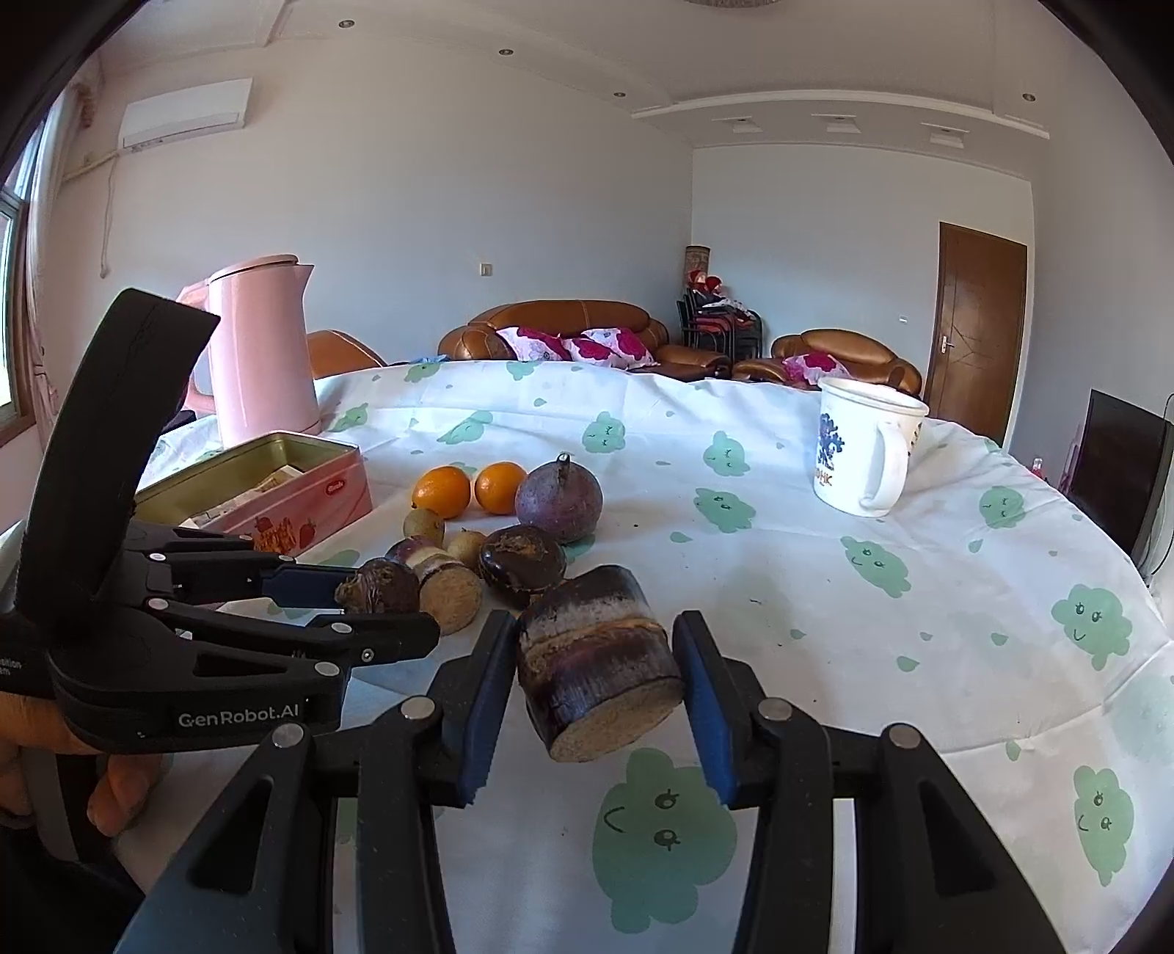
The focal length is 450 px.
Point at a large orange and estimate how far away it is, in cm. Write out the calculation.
Pixel: (495, 488)
Opposite edges: (489, 512), (506, 462)
Size in pixels = sqrt((506 - 489)**2 + (512 - 462)**2) = 53 px
Actual size ~ 3.6 cm
Depth = focal length * actual size / size in pixels = 450 * 3.6 / 53 = 30.6 cm
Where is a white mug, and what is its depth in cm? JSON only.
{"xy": [870, 425], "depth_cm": 28.4}
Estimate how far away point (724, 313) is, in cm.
371.9
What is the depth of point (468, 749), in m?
0.067
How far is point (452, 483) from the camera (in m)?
0.288
